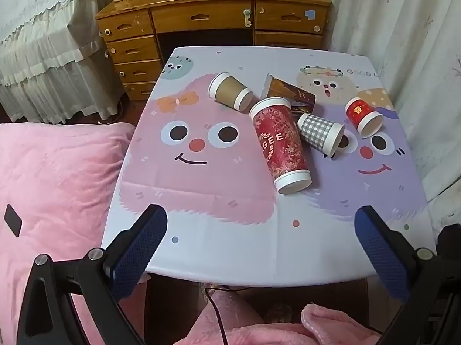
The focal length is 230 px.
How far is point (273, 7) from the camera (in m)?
1.025
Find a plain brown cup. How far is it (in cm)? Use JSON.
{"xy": [230, 91], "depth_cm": 52.7}
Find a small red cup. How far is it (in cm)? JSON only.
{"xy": [364, 115], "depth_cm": 49.6}
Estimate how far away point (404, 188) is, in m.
0.448
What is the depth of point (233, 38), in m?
1.190
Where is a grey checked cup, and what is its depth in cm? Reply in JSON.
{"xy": [321, 133], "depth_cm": 45.1}
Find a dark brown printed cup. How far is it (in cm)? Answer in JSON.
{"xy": [290, 93], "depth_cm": 50.4}
